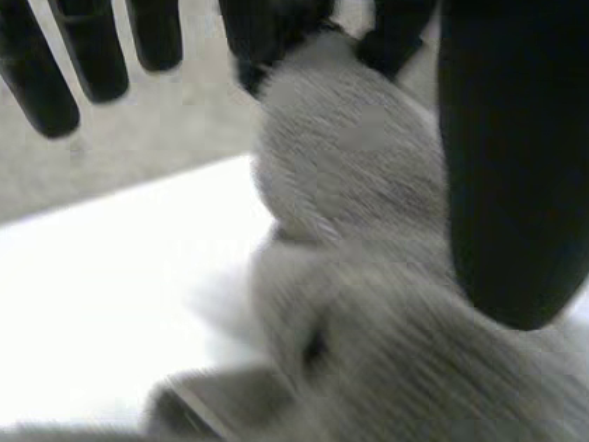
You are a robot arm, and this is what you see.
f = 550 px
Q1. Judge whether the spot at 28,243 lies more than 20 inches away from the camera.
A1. Yes.

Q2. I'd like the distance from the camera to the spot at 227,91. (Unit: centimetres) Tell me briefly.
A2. In this image, the depth of the spot at 227,91 is roughly 92.0 centimetres.

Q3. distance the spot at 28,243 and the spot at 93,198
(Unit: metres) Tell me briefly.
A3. The 3D distance between the spot at 28,243 and the spot at 93,198 comes to 0.179 metres.

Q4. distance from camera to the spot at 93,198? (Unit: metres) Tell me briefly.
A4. The spot at 93,198 lies at roughly 0.779 metres from the camera.

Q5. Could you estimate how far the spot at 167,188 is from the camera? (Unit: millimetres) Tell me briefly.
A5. From the lens, the spot at 167,188 is about 788 millimetres away.

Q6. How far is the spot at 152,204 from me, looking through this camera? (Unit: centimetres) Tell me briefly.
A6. The spot at 152,204 sits 71.7 centimetres from the camera.

